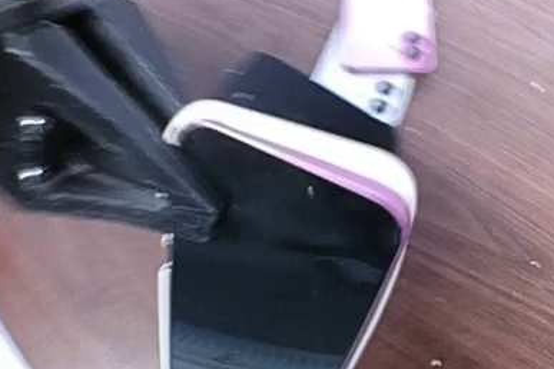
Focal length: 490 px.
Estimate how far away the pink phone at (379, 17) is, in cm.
42.2
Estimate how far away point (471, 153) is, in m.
0.33
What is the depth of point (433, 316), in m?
0.28
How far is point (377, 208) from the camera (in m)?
0.13
